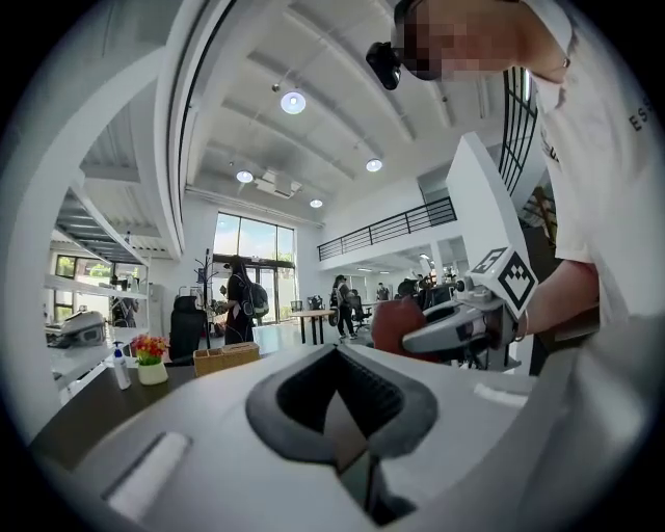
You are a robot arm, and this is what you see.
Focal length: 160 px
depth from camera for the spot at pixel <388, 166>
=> 501.2 cm.
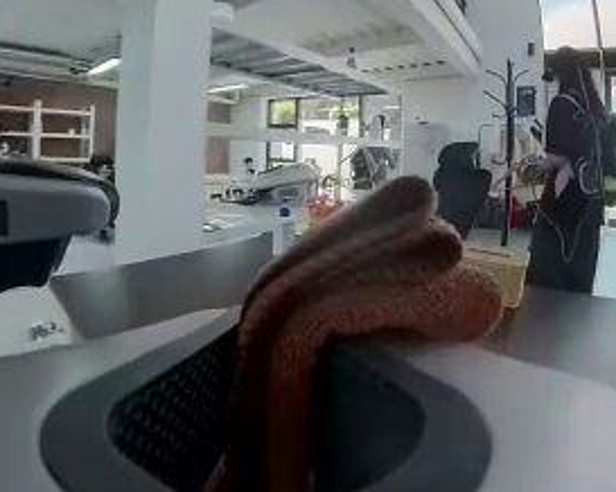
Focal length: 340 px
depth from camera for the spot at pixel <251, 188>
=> 199.5 cm.
